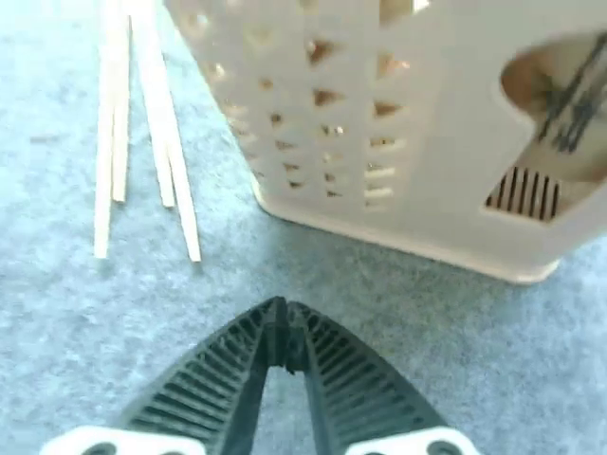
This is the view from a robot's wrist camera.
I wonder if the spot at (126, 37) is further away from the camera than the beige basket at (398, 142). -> Yes.
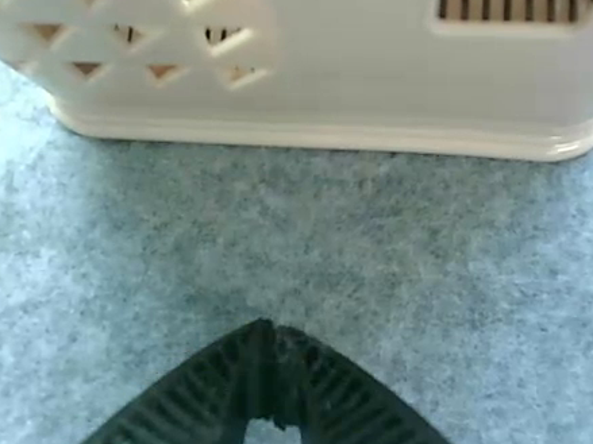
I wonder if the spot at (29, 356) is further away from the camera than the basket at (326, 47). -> Yes.
